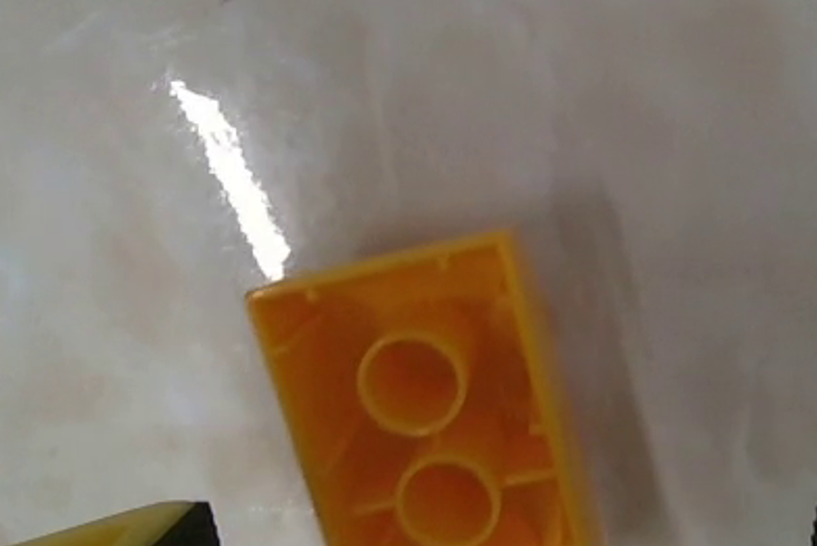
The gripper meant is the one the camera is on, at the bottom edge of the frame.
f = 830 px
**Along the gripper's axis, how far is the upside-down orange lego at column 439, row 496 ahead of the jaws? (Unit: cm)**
0.9 centimeters

